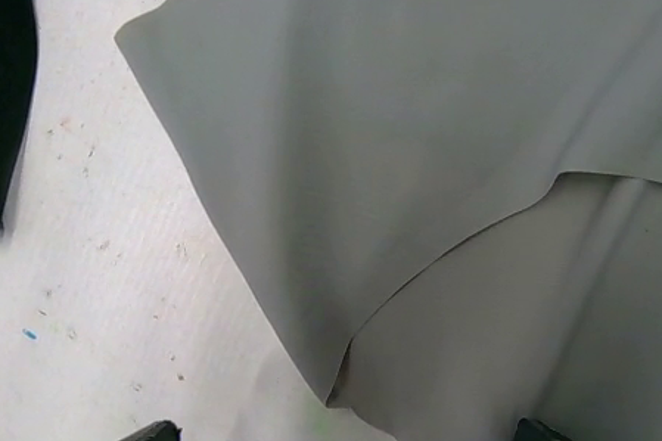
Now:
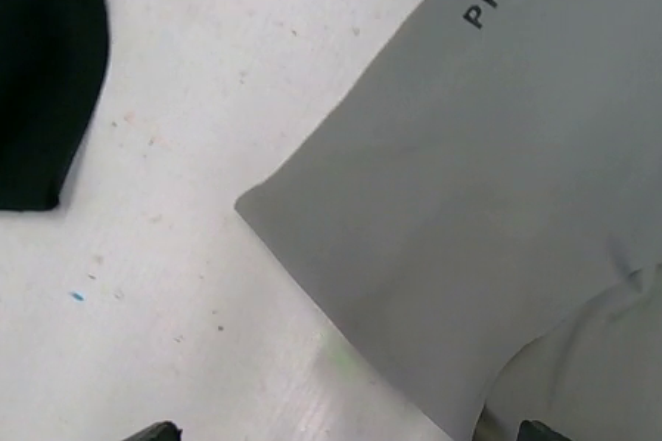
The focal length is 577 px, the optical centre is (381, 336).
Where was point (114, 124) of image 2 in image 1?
[50, 132]
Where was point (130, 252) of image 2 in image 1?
[79, 286]
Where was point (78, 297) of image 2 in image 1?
[31, 335]
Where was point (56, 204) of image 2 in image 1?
[0, 228]
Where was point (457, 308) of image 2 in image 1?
[460, 368]
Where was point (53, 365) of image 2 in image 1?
[14, 408]
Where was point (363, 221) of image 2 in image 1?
[338, 252]
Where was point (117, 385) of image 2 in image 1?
[78, 435]
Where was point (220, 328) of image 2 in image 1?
[180, 377]
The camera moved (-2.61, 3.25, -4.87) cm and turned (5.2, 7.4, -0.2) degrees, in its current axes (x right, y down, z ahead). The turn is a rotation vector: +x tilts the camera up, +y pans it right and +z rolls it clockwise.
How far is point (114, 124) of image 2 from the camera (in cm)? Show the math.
Match in image 1: (50, 132)
Lens distortion: small
Corrected for the turn = (50, 132) rotated by (-5.2, -7.4, 0.2) degrees = (-45, 173)
Parallax in x = -45 - 114 = -159 px
Pixels from centre = -45 - 381 = -426 px
Depth = (focal length * move right - pixels from centre * move ahead) / parallax = (577 * (-2.61) - (-426) * (-4.87)) / (-159) = (-1505.97 - 2074.62) / (-159) = -3580.59 / (-159) = 22.5 cm
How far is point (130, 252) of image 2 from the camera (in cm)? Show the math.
Match in image 1: (79, 286)
Lens distortion: small
Corrected for the turn = (79, 286) rotated by (-5.2, -7.4, 0.2) degrees = (-22, 335)
Parallax in x = -22 - 130 = -152 px
Pixels from centre = -22 - 381 = -403 px
Depth = (focal length * move right - pixels from centre * move ahead) / parallax = (577 * (-2.61) - (-403) * (-4.87)) / (-152) = (-1505.97 - 1962.61) / (-152) = -3468.58 / (-152) = 22.8 cm
